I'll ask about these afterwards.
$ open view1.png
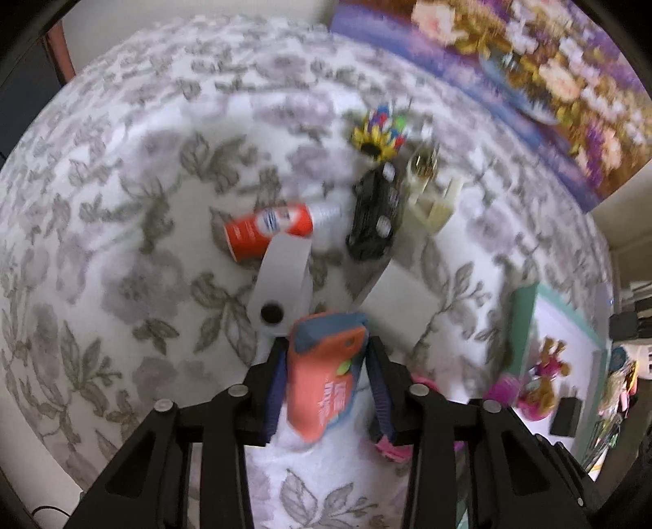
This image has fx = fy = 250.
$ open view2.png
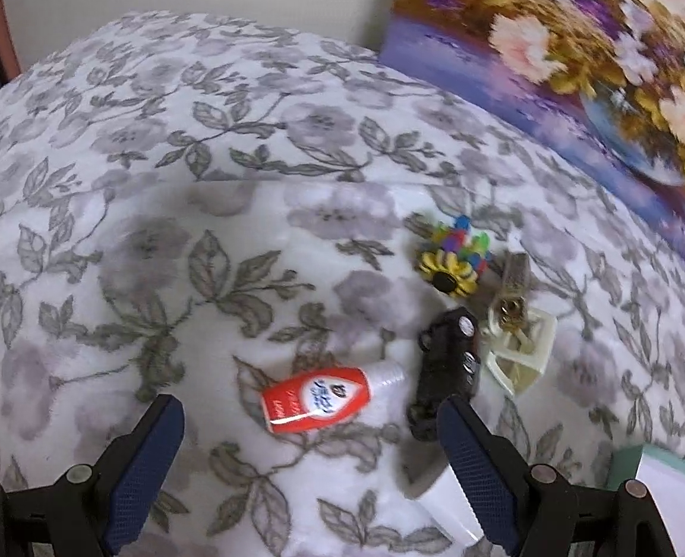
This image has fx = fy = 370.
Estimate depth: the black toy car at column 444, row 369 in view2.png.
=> 177 millimeters
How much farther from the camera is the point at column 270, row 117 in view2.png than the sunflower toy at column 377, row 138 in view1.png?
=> 130 millimeters
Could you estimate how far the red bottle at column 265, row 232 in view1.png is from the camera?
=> 139 millimeters
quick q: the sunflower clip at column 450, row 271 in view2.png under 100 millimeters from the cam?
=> no
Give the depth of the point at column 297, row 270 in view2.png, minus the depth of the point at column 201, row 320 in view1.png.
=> 80 millimeters
